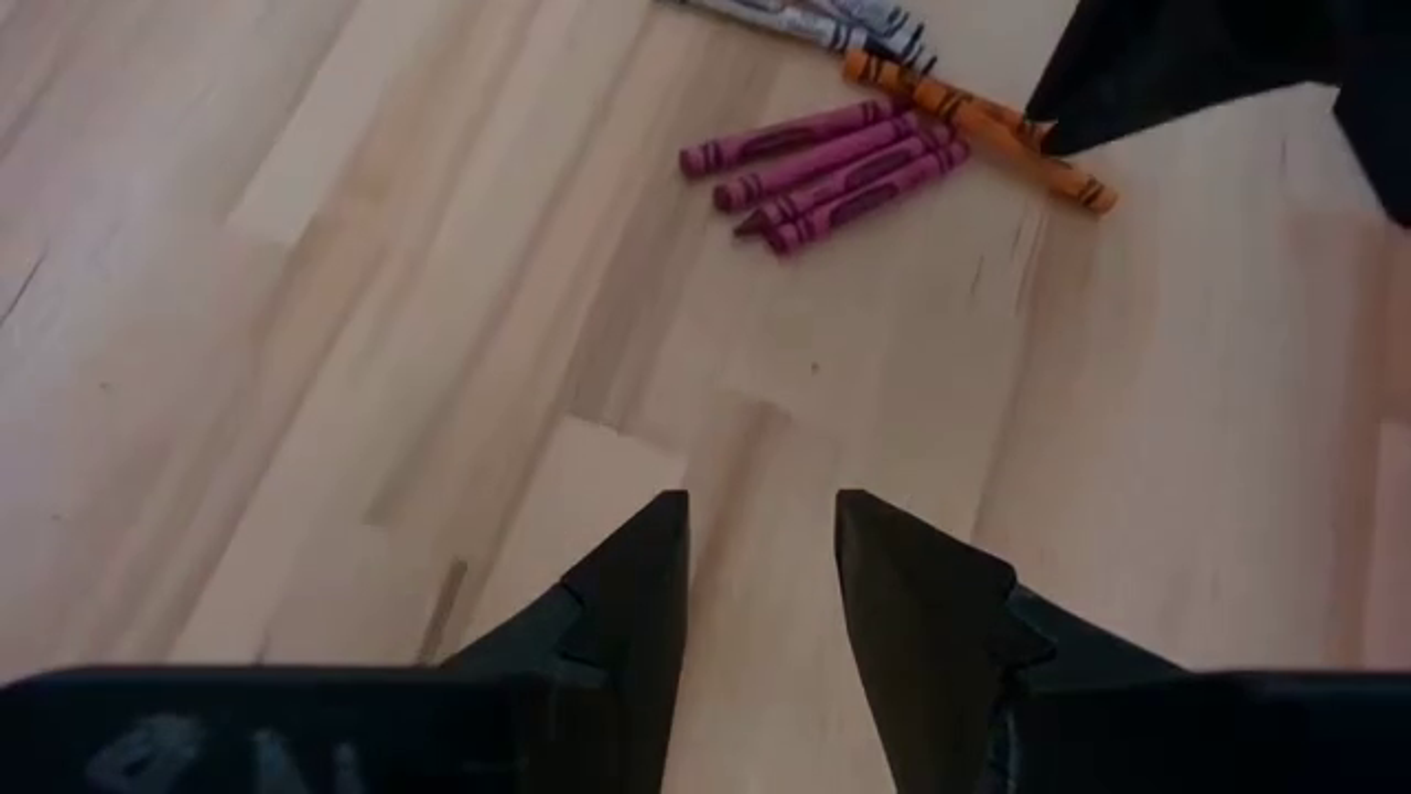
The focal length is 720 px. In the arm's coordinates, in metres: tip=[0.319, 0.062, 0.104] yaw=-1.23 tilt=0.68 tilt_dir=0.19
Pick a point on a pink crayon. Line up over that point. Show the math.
Pink crayon: at (810, 131)
Spot straight below the gripper: (701, 583)
Gap right in the picture ≈ 0.035 m
Gap up in the picture ≈ 0.151 m
Picture right, in the arm's axes = (cos(yaw), sin(yaw)) = (cos(-1.23), sin(-1.23)) = (0.334, -0.942)
Picture up, in the arm's axes = (-sin(yaw), cos(yaw)) = (0.942, 0.334)
Move = gap right · picture right + gap up · picture up = 0.035 · (0.334, -0.942) + 0.151 · (0.942, 0.334) = (0.154, 0.017) m
New position = tip + move = (0.319, 0.062) + (0.154, 0.017) = (0.473, 0.079) m
Length of the move = √(0.154² + 0.017²) = 0.155 m
Lined up already (within 0.02 m)? 0.155 ≥ 0.02, so no
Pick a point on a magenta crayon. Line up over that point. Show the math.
Magenta crayon: at (825, 219)
Spot straight below the gripper: (701, 583)
Gap right in the picture ≈ 0.039 m
Gap up in the picture ≈ 0.117 m
Picture right, in the arm's axes = (cos(yaw), sin(yaw)) = (cos(-1.23), sin(-1.23)) = (0.334, -0.942)
Picture up, in the arm's axes = (-sin(yaw), cos(yaw)) = (0.942, 0.334)
Move = gap right · picture right + gap up · picture up = 0.039 · (0.334, -0.942) + 0.117 · (0.942, 0.334) = (0.123, 0.002) m
New position = tip + move = (0.319, 0.062) + (0.123, 0.002) = (0.442, 0.064) m
Length of the move = √(0.123² + 0.002²) = 0.123 m
Lined up already (within 0.02 m)? 0.123 ≥ 0.02, so no
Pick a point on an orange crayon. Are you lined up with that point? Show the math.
Orange crayon: at (1010, 135)
Spot straight below the gripper: (701, 583)
Gap right in the picture ≈ 0.109 m
Gap up in the picture ≈ 0.155 m
Picture right, in the arm's axes = (cos(yaw), sin(yaw)) = (cos(-1.23), sin(-1.23)) = (0.334, -0.942)
Picture up, in the arm's axes = (-sin(yaw), cos(yaw)) = (0.942, 0.334)
Move = gap right · picture right + gap up · picture up = 0.109 · (0.334, -0.942) + 0.155 · (0.942, 0.334) = (0.182, -0.051) m
New position = tip + move = (0.319, 0.062) + (0.182, -0.051) = (0.501, 0.011) m
Length of the move = √(0.182² + (-0.051)²) = 0.189 m
Lined up (within 0.02 m)? 0.189 ≥ 0.02, so no
